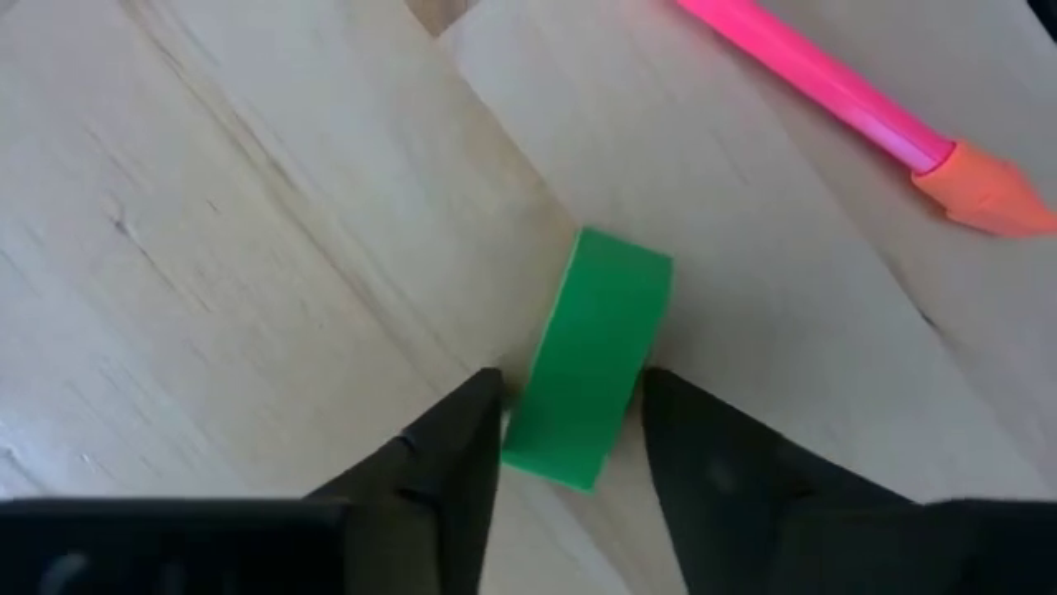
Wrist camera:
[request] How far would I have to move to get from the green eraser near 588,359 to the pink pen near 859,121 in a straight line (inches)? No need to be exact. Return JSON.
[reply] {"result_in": 2}
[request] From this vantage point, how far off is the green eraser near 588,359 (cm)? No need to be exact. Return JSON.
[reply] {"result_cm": 9}
